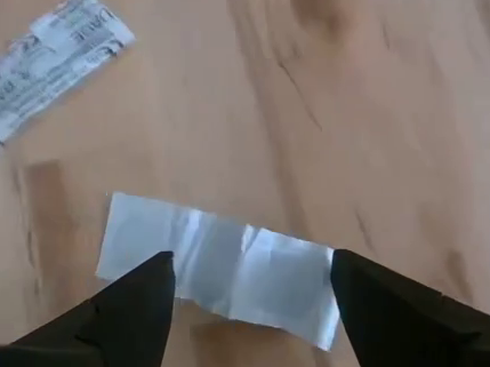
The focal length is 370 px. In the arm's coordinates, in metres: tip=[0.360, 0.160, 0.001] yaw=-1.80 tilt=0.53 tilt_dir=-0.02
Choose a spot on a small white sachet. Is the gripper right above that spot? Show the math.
Small white sachet: at (217, 269)
Going straight down, the gripper lands at: (261, 263)
Gap right in the picture ≈ -0.014 m
Gap up in the picture ≈ -0.002 m
Picture right, in the arm's axes = (cos(yaw), sin(yaw)) = (cos(-1.80), sin(-1.80)) = (-0.227, -0.974)
Picture up, in the arm's axes = (-sin(yaw), cos(yaw)) = (0.974, -0.227)
Move = gap right × picture right + gap up × picture up = -0.014 × (-0.227, -0.974) + (-0.002) × (0.974, -0.227) = (0.001, 0.014) m
Target = tip + move = (0.360, 0.160) + (0.001, 0.014) = (0.361, 0.174) m
Length of the move = √(0.001² + 0.014²) = 0.014 m
Lined up (within 0.02 m)? 0.014 < 0.02, so yes
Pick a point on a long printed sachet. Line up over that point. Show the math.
Long printed sachet: at (6, 97)
Going straight down, the gripper lands at: (261, 263)
Gap right in the picture ≈ -0.088 m
Gap up in the picture ≈ 0.055 m
Picture right, in the arm's axes = (cos(yaw), sin(yaw)) = (cos(-1.80), sin(-1.80)) = (-0.227, -0.974)
Picture up, in the arm's axes = (-sin(yaw), cos(yaw)) = (0.974, -0.227)
Move = gap right × picture right + gap up × picture up = -0.088 × (-0.227, -0.974) + 0.055 × (0.974, -0.227) = (0.074, 0.073) m
Target = tip + move = (0.360, 0.160) + (0.074, 0.073) = (0.434, 0.233) m
Length of the move = √(0.074² + 0.073²) = 0.104 m
Lined up to begin with (within 0.02 m)? 0.104 ≥ 0.02, so no
